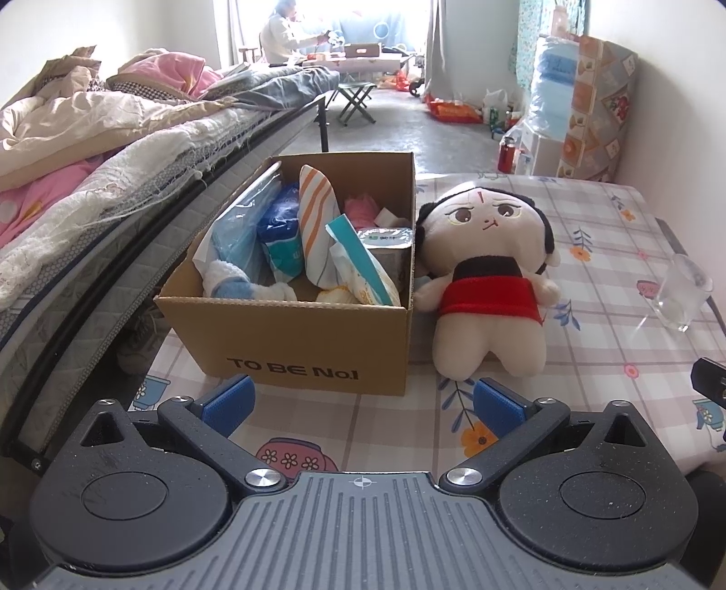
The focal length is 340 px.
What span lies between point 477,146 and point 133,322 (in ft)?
6.311

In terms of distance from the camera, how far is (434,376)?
0.968 ft

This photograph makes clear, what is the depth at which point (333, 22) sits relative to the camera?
288.2 centimetres

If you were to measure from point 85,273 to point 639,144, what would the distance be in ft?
4.538

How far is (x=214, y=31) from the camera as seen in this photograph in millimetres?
2076

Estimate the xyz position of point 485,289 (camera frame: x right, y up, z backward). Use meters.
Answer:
(0.102, 0.009, -0.275)

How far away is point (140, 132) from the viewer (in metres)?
0.529

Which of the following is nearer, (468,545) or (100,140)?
(468,545)

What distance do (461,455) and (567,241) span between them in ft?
1.195

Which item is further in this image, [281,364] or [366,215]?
[366,215]

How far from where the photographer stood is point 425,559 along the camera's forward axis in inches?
1.69

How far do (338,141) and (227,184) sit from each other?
121.3 cm

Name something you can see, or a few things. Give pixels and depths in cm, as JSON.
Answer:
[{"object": "cardboard box", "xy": [313, 341], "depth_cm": 24.9}, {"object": "bed", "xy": [91, 173], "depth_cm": 46.9}, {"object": "plush doll", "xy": [488, 282], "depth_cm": 27.5}]

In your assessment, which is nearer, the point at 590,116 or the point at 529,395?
the point at 529,395

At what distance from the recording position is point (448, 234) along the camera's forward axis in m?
0.310

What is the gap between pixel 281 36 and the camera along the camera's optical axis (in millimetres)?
2066

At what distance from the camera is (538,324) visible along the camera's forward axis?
26.6 cm

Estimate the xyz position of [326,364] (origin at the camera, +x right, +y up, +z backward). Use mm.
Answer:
(-30, -52, -269)
